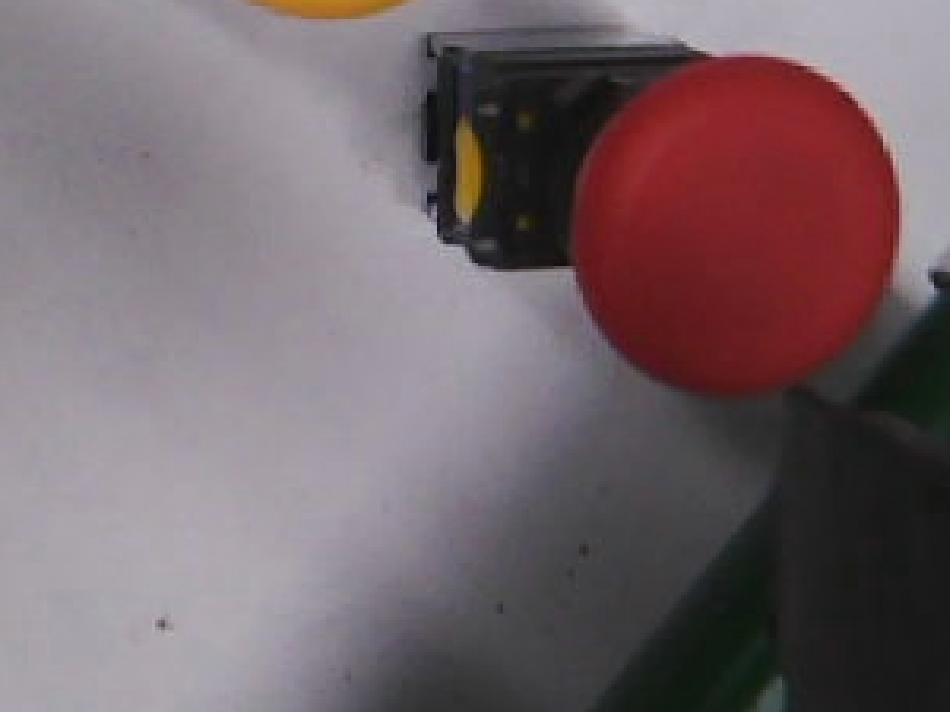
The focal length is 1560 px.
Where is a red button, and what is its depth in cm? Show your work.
Pixel: (733, 242)
Edge pixels: (734, 58), (734, 393)
Apparent span = 393 - 58 = 335 px
Actual span ≈ 3.8 cm
Depth = focal length × actual span / apparent span = 1560 × 3.8 / 335 = 17.7 cm
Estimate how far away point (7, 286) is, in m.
0.236
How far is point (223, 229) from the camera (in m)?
0.241
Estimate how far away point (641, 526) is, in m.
0.264
